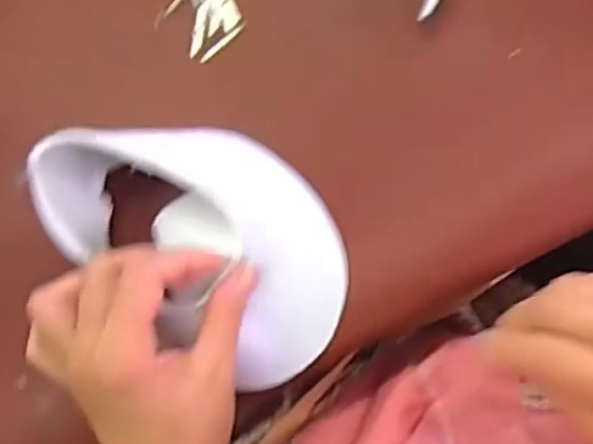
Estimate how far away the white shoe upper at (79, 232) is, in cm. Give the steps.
Edge pixels: (41, 138), (323, 353)
Actual size ≈ 19.2 cm
Size in the image = sqrt((323 - 41)^2 + (353 - 138)^2) = 355 px
Focal length ≈ 690 px
Distance = focal length * actual size / size in the image = 690 * 19.2 / 355 = 37.3 cm
